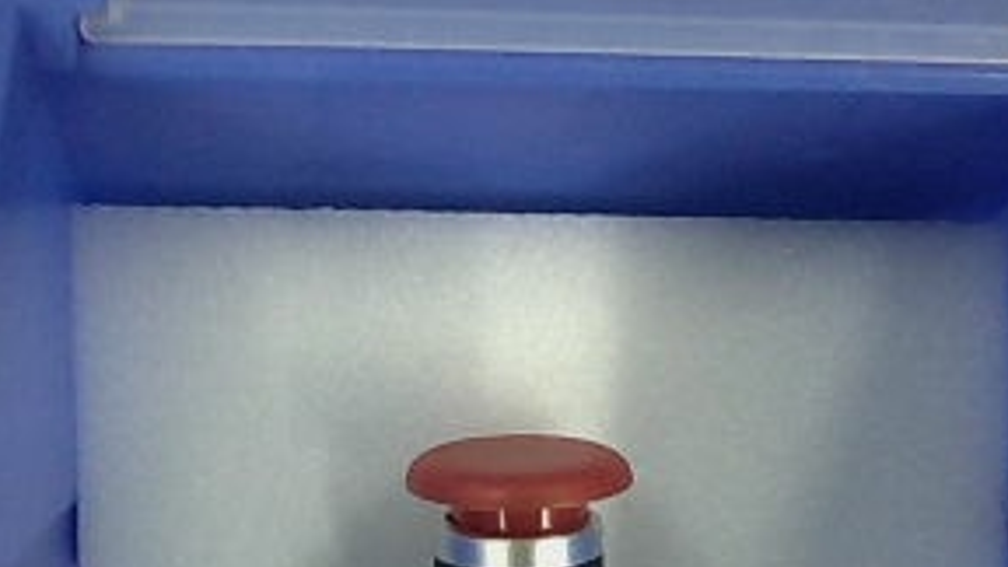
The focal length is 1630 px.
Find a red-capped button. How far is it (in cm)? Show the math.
Position in the image: (523, 481)
Opposite edges: (407, 484), (628, 484)
Apparent span = 628 - 407 = 221 px
Physical span: about 3.7 cm
Distance from the camera = focal length * physical span / apparent span = 1630 * 3.7 / 221 = 27.3 cm
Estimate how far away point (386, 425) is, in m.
0.296
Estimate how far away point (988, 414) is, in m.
0.307
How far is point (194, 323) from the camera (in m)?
0.289
